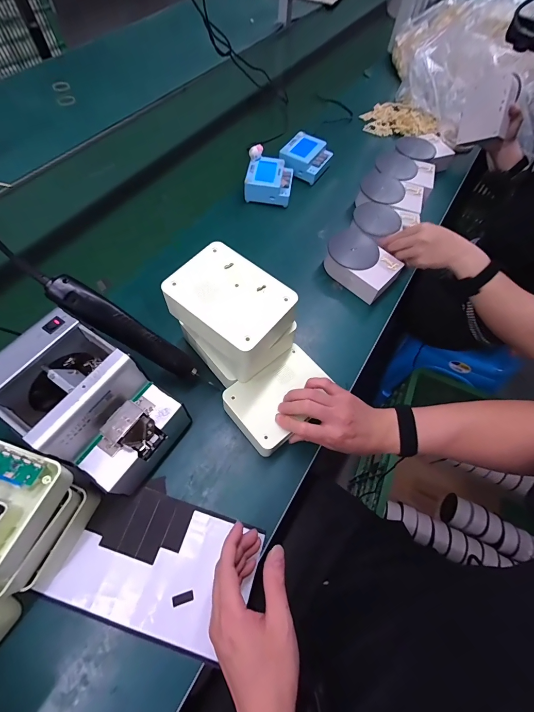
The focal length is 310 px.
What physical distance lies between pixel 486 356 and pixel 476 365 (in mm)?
43

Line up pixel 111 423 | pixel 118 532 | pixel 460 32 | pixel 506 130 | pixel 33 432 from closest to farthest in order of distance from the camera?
pixel 33 432 < pixel 111 423 < pixel 118 532 < pixel 506 130 < pixel 460 32

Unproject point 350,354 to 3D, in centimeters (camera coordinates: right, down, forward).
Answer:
(14.6, -0.3, 53.2)

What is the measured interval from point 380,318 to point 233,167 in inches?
19.45

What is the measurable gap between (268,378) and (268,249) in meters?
0.324

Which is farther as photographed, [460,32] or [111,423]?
[460,32]

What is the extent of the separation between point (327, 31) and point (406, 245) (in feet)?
4.269

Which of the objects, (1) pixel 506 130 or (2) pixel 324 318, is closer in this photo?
(2) pixel 324 318

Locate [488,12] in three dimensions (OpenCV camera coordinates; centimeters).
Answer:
(64.5, -99.9, 88.8)

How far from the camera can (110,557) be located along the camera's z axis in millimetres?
368

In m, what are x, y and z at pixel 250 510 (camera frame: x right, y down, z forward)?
(-0.022, 0.207, 0.409)

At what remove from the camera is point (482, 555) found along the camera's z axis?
2.895 ft

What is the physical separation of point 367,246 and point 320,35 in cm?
124.5

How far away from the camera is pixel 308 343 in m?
0.532

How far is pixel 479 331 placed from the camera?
2.439 ft

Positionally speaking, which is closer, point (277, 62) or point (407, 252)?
point (407, 252)

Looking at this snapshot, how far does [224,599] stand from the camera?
0.282 meters

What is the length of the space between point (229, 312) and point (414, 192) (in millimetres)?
569

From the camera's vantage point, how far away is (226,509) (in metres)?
0.407

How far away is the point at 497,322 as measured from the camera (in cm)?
54.5

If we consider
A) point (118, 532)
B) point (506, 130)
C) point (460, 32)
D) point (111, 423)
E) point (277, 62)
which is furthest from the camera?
point (277, 62)

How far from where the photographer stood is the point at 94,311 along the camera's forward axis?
1.240 feet

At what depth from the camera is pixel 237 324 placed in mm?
348
